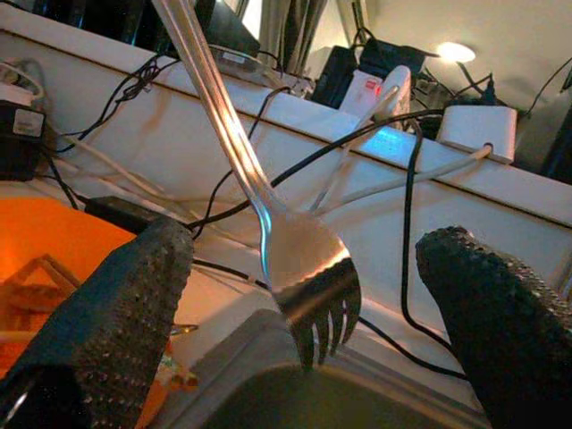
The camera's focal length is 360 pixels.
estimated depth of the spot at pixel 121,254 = 3.1 inches
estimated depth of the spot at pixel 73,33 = 21.4 inches
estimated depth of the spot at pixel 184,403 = 9.4 inches
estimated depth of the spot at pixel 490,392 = 2.9 inches
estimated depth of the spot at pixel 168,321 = 3.3 inches
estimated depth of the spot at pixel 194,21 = 3.9 inches
